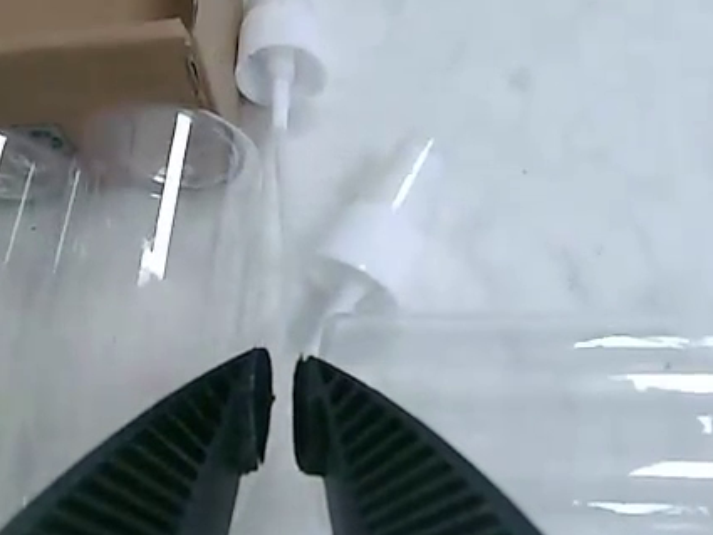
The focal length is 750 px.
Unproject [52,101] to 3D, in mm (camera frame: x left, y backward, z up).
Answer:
(71, -174, 39)

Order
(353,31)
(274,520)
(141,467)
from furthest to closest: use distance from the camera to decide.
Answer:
1. (353,31)
2. (274,520)
3. (141,467)

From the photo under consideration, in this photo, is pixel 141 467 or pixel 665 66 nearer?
pixel 141 467

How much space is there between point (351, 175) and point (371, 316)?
41 mm

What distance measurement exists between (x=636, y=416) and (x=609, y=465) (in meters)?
0.013

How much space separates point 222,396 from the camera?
121 millimetres

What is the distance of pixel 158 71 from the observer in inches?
6.57

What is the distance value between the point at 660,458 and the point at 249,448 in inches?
3.67

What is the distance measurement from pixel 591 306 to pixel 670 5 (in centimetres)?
9.3

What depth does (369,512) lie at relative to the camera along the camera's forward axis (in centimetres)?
9.8

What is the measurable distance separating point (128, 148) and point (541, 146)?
0.105 meters

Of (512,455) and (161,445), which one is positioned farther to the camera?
(512,455)

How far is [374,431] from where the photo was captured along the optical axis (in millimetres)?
116

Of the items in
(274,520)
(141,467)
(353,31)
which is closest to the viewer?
(141,467)

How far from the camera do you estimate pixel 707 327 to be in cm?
17.7

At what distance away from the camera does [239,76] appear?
0.204 metres

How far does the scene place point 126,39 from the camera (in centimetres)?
15.7

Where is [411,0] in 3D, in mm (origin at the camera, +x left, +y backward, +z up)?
(-16, -220, 78)

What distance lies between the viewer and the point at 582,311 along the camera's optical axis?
17.9cm

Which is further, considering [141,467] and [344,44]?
[344,44]

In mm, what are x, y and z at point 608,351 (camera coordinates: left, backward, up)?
(-57, -176, -19)

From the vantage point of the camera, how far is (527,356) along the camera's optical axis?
176mm

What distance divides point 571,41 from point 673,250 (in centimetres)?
6.4
